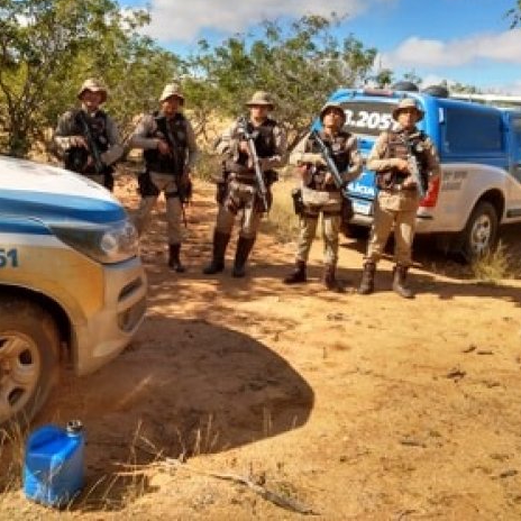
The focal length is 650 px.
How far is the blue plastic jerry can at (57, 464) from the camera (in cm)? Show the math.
Edges: (53, 424), (53, 507)
Actual span ≈ 33.8 cm
Span in the image = 507 - 424 = 83 px
Distance from the camera = focal length * actual span / span in the image = 650 * 33.8 / 83 = 264.7 cm
